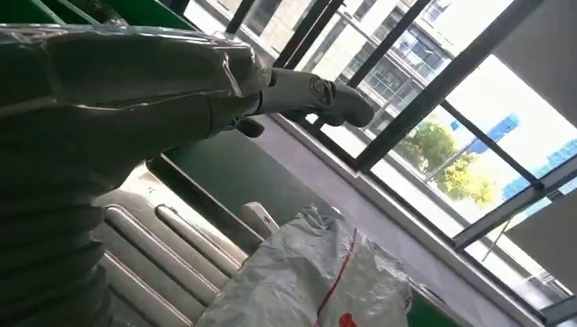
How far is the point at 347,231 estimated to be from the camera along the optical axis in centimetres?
35.5

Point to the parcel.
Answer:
(306, 279)

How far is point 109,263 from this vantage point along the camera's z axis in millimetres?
259

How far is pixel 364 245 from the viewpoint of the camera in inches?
13.73
